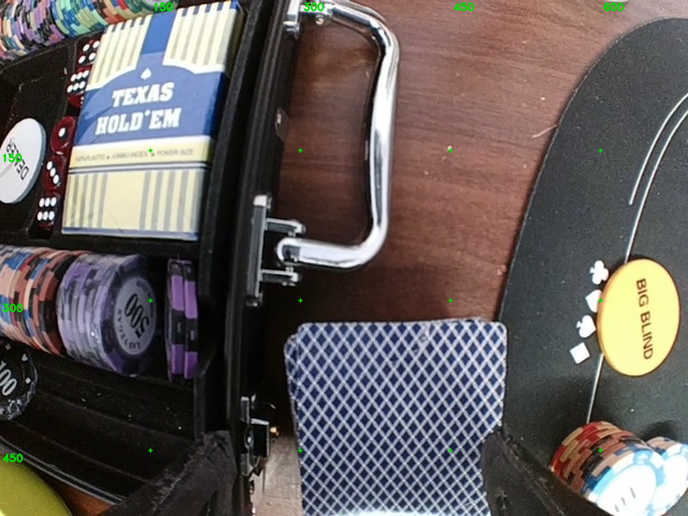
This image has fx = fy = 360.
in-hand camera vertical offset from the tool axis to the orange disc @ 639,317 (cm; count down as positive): -2.0
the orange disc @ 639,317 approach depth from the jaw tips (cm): 3.6
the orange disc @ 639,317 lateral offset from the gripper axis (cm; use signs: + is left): -11.5
